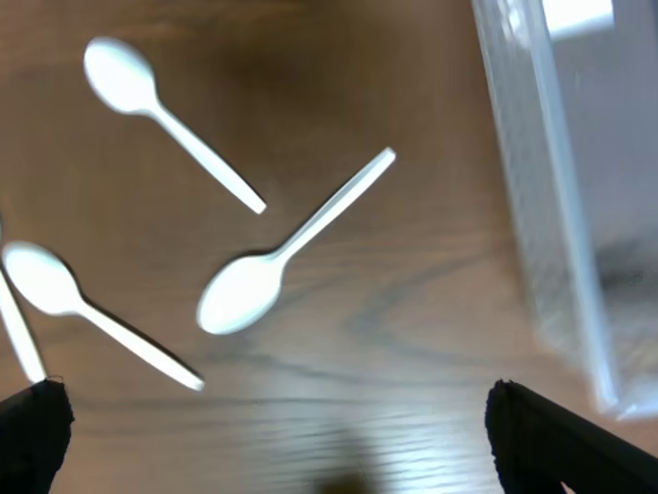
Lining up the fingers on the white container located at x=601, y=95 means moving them 204 mm to the right and 37 mm up.
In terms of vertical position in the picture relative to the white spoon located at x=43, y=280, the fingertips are further down.
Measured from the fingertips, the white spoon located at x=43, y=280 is 281 mm away.
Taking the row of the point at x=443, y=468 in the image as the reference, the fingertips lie above it.
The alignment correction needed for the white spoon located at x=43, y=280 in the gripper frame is 167 mm to the left and 91 mm down.
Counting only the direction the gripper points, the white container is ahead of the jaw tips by 218 mm.
